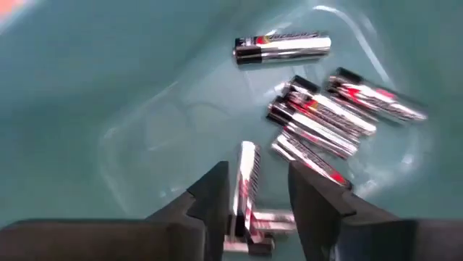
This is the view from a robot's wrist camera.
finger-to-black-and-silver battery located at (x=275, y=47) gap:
6.7 centimeters
